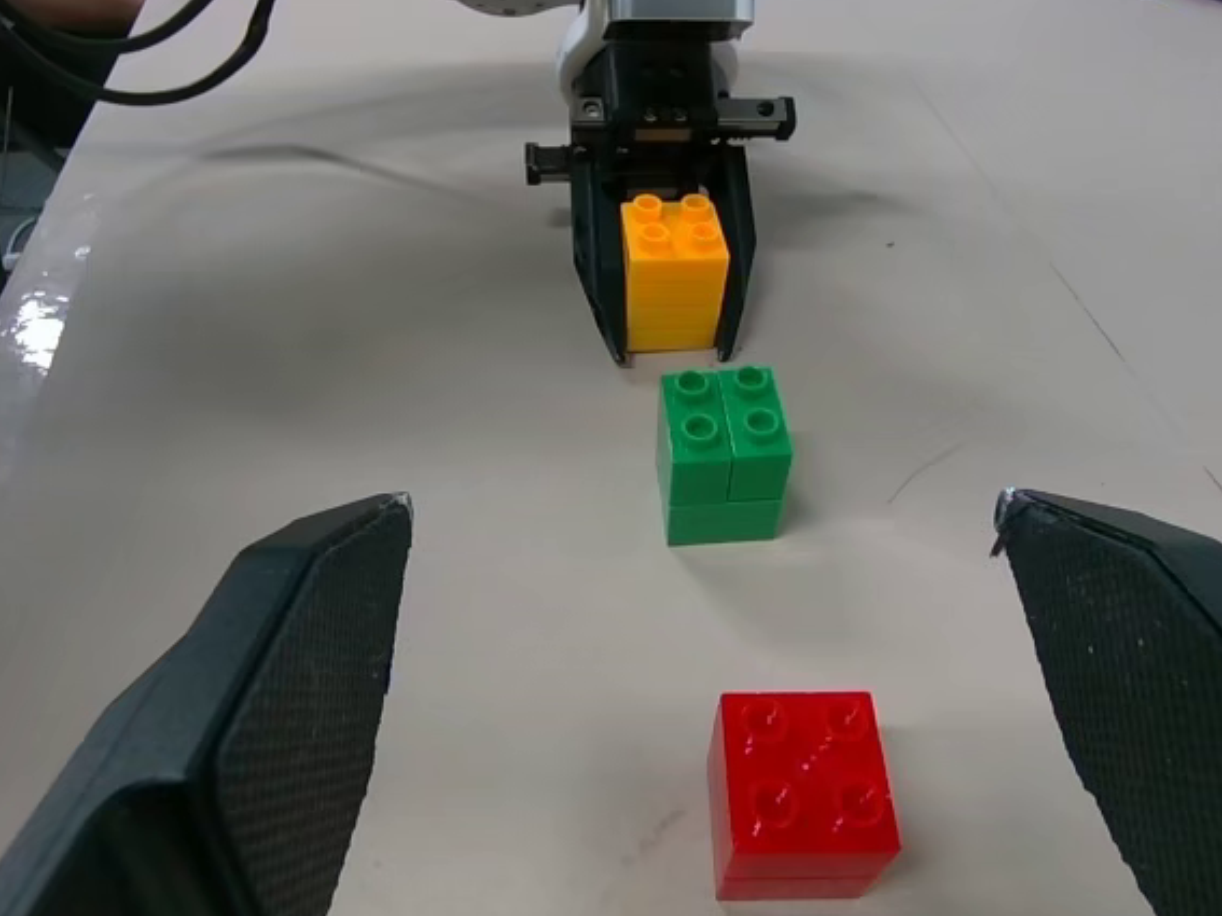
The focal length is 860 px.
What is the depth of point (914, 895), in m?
0.17
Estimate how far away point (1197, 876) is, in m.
0.07
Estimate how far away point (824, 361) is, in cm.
27.8
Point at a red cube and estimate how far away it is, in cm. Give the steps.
Location: (807, 787)
Opposite edges: (802, 693), (806, 900)
Span in pixels = √((806 - 802)² + (900 - 693)²) = 207 px
Real span ≈ 4.0 cm
Depth = focal length · real span / span in pixels = 860 · 4.0 / 207 = 16.6 cm
